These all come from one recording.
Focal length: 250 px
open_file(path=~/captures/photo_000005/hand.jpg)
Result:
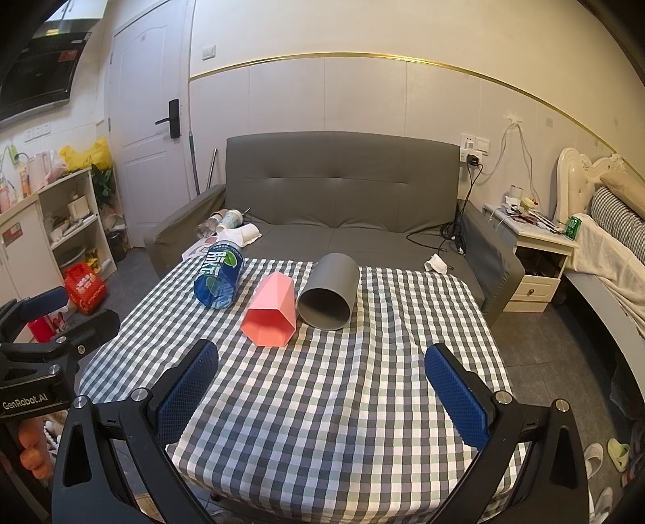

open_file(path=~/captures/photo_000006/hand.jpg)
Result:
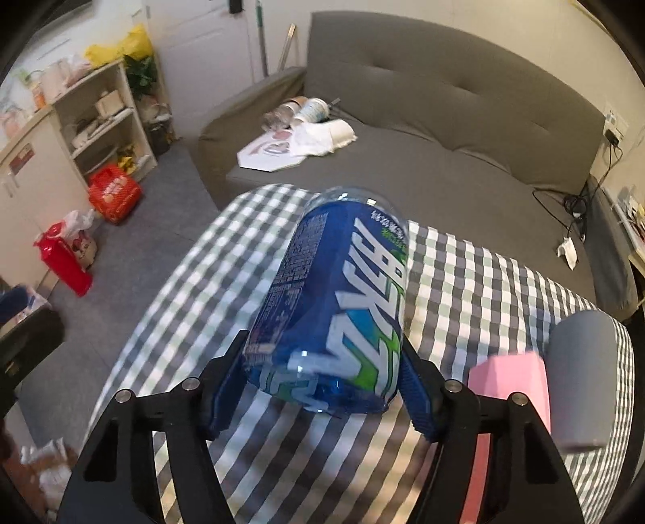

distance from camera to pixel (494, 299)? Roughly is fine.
168 mm
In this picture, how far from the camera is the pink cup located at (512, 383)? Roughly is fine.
91 mm
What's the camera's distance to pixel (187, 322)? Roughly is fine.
160 mm
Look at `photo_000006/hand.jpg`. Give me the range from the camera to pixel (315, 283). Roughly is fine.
94 mm
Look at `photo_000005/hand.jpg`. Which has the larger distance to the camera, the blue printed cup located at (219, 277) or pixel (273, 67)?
pixel (273, 67)
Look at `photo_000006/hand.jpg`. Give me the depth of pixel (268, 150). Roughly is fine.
654 mm
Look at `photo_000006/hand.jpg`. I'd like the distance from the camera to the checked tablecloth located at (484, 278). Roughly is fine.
179 mm
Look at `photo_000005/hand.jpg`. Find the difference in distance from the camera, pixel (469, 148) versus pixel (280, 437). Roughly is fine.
781 mm
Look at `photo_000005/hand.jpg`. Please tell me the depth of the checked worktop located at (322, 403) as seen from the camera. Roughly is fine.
235 mm
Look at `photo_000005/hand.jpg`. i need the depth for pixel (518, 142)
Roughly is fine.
887 mm
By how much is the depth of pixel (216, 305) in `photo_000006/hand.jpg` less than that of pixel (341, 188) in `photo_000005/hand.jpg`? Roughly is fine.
922 mm
